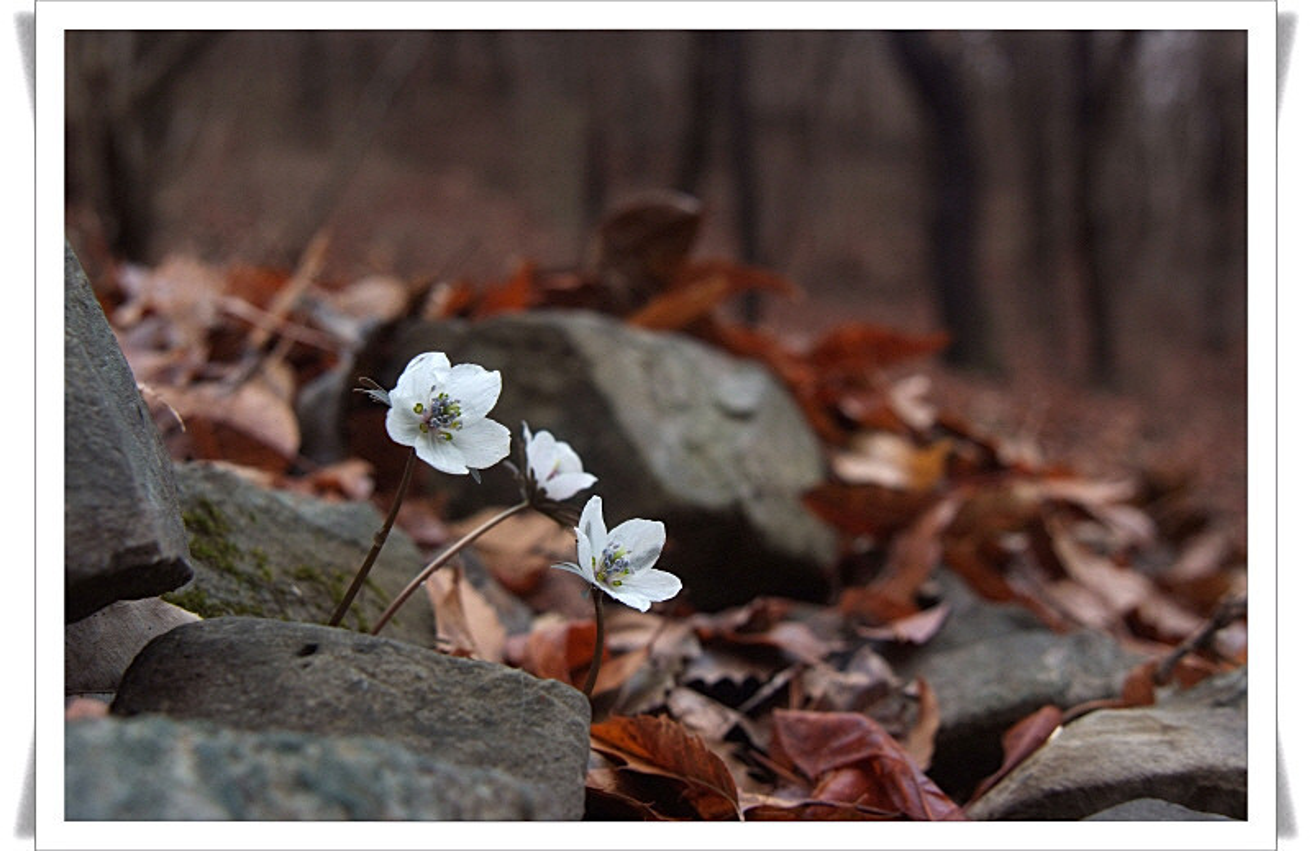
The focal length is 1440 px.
straight-line distance the mottled gray stone at (x=653, y=441) to the large flat rock at (x=368, y=697): 6.2 inches
the mossy rock at (x=289, y=558) distance to camera: 10.7 inches
distance camera to the mottled gray stone at (x=653, y=441): 14.2 inches
